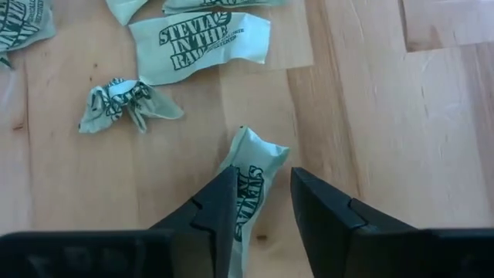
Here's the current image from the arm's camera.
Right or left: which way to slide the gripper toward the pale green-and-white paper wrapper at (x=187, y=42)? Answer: left
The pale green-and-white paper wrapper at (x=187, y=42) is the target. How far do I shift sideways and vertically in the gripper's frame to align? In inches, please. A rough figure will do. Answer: 1 in left and 2 in up
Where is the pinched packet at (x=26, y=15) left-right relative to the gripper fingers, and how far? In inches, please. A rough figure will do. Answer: 4 in left
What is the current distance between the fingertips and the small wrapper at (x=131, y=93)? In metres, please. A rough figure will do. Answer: 0.07 m
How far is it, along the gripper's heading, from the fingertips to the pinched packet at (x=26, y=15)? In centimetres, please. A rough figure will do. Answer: 2 cm
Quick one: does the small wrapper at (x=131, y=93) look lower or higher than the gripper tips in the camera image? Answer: higher
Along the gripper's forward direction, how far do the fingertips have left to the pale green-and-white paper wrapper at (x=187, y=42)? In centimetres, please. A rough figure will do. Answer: 2 cm
